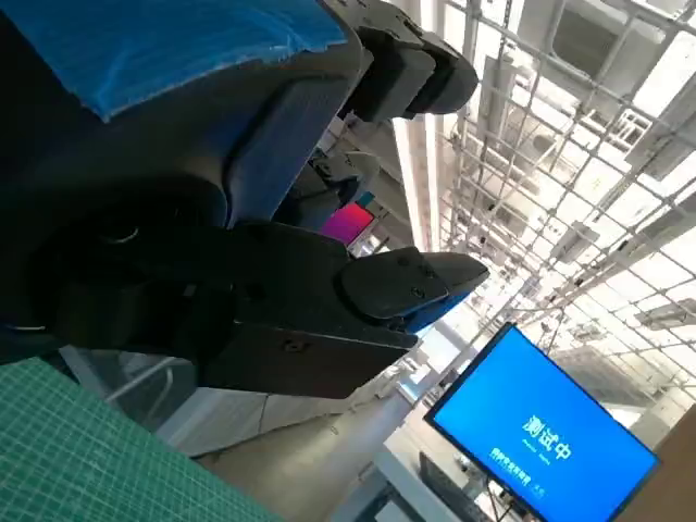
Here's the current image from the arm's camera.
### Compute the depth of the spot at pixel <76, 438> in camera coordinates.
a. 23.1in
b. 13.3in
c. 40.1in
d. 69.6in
b.

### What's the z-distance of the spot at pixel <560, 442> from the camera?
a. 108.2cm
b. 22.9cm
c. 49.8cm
a.

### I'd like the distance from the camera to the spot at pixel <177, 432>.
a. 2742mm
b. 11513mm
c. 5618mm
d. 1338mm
d.

